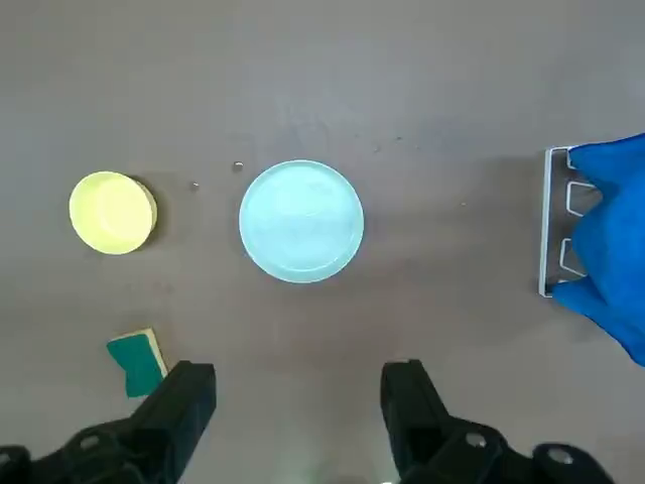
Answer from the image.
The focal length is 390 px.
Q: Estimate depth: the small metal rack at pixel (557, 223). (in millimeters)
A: 583mm
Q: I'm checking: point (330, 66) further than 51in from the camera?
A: no
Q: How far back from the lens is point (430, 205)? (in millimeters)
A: 586mm
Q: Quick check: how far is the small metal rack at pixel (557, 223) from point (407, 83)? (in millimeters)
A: 307mm
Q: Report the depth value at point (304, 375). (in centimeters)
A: 65.2cm
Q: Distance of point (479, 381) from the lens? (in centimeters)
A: 65.0cm
